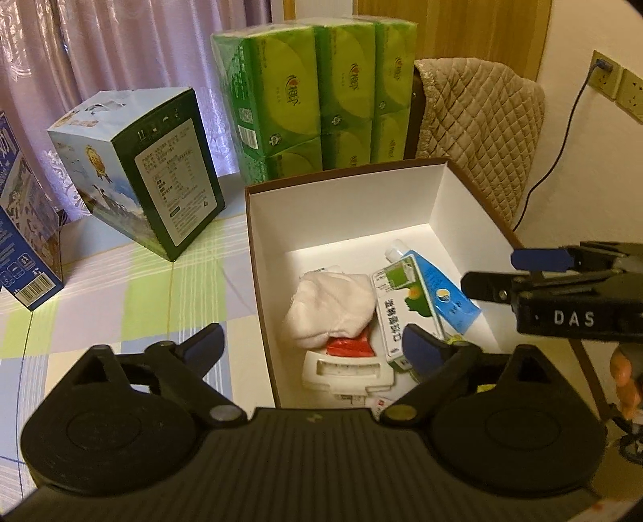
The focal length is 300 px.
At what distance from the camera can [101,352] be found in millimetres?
76

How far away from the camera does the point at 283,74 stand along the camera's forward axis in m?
0.256

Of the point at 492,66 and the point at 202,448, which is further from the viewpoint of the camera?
the point at 492,66

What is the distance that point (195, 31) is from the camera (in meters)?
0.851

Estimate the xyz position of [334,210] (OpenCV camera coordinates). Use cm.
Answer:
(2.3, -5.3, 35.2)

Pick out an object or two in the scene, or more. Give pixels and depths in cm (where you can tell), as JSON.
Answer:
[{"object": "dark green carton", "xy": [161, 181], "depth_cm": 31.5}, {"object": "blue-and-white tube", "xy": [442, 289], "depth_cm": 33.6}, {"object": "white cloth", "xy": [334, 305], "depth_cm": 28.1}, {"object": "blue milk carton", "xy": [24, 241]}, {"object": "checked tablecloth", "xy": [121, 305], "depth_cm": 34.4}, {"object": "green-and-white carton", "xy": [402, 305], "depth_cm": 28.0}]

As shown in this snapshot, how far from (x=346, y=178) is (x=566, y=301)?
0.850 ft

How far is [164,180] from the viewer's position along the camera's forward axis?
0.319 meters

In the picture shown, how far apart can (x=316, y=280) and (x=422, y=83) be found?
14.35 inches

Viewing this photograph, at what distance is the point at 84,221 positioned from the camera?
17.90 inches

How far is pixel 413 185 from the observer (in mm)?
350

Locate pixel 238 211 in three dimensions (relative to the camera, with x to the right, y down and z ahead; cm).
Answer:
(-11.7, -6.8, 44.8)

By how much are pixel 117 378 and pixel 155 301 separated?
1.056ft

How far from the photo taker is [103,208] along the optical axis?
1.287ft

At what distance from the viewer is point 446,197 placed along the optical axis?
355mm

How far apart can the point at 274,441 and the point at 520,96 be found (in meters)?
0.716

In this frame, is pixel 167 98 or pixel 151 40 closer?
pixel 167 98

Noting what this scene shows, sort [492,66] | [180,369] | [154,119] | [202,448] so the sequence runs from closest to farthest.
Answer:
1. [202,448]
2. [180,369]
3. [154,119]
4. [492,66]
